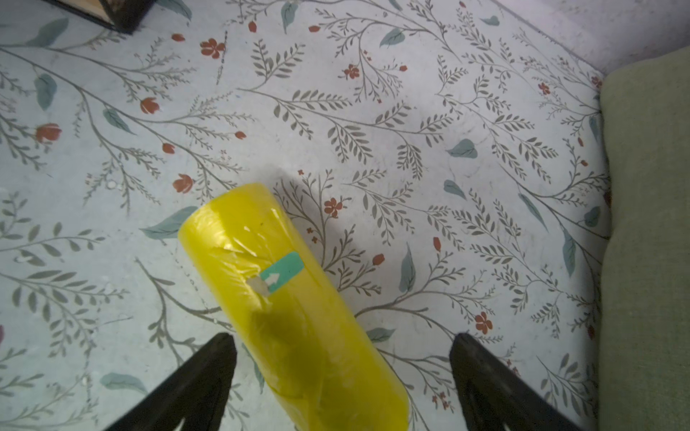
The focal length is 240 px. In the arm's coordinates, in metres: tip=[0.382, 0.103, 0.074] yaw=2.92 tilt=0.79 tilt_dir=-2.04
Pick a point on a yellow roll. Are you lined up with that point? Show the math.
Yellow roll: pixel (284, 284)
Spot straight below the gripper: (333, 338)
Gap right in the image ≈ -0.024 m
Gap up in the image ≈ 0.022 m
Image right, in the arm's axes = (cos(yaw), sin(yaw)) = (cos(2.92), sin(2.92)) = (-0.976, 0.220)
Image up, in the arm's axes = (-sin(yaw), cos(yaw)) = (-0.220, -0.976)
Move = gap right × image right + gap up × image up = -0.024 × (-0.976, 0.220) + 0.022 × (-0.220, -0.976) = (0.019, -0.027) m
Goal = tip + move = (0.382, 0.103) + (0.019, -0.027) = (0.401, 0.076) m
Length of the move = √(0.019² + (-0.027)²) = 0.033 m
Lined up (within 0.02 m)? 0.033 ≥ 0.02, so no
